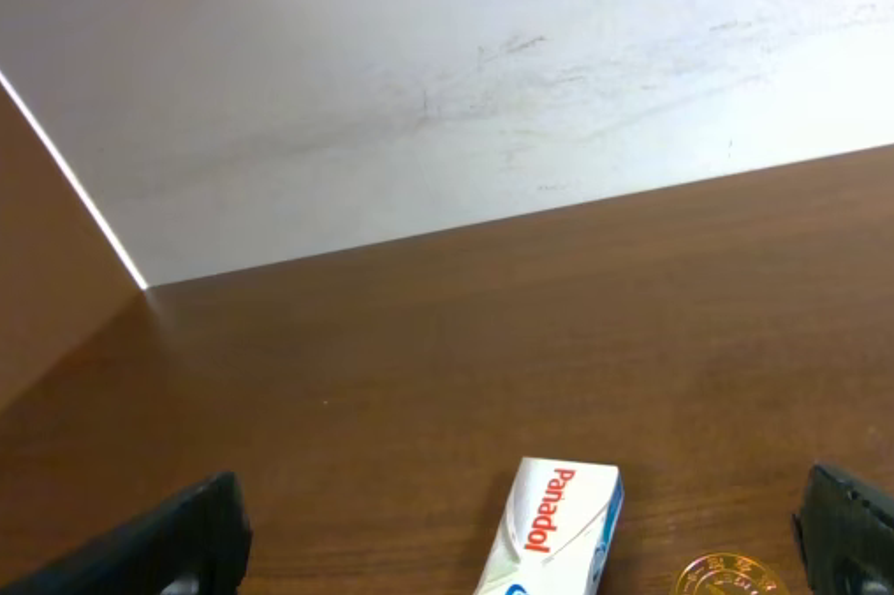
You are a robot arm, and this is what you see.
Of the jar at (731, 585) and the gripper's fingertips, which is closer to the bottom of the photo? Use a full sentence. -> The jar at (731, 585) is nearer the bottom of the photo than the gripper's fingertips.
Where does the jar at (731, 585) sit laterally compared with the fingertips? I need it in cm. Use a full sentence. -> Measured sideways from the fingers, the position of the jar at (731, 585) is 6.8 cm right.
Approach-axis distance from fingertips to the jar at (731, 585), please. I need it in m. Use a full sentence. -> Looking down the gripper's axis, the fingertips are behind the jar at (731, 585) by 0.057 m.
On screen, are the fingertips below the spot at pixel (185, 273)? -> Yes.
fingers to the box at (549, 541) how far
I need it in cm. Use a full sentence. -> Measured from the fingertips, the box at (549, 541) is 16.3 cm away.
